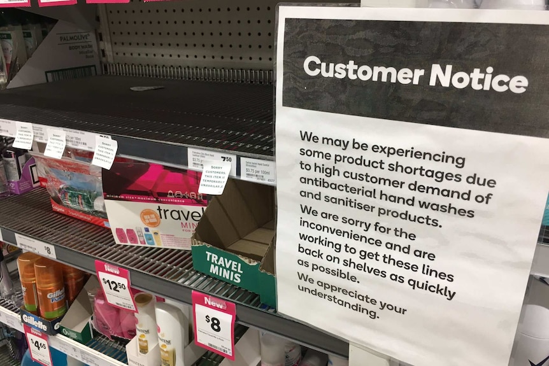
Please determine how far apart the toiletry bottle at (x=28, y=281) and the empty cardboard box at (x=239, y=239) are. Use mm. Roughly is fine.
Answer: 423 mm.
The pantene shampoo bottle at (x=145, y=322): how wide in mm? Roughly is fine.
Answer: 33 mm.
What does the small travel size bottle at (x=50, y=288) measure lengthwise in mm? Roughly is fine.
Answer: 111 mm.
What's the span of the toiletry bottle at (x=28, y=281) along its longest direction in mm? Roughly is fine.
Answer: 111 mm.
Grasp planning: width of the empty cardboard box at (x=239, y=239) in mm? Roughly is fine.
Answer: 125 mm.
Work out how long the new price tag at (x=214, y=324) is. Use mm. Roughly is fine.
Answer: 101 mm.
Am I right that the new price tag at (x=214, y=324) is wider than 30 mm? Return a boolean.
Answer: True
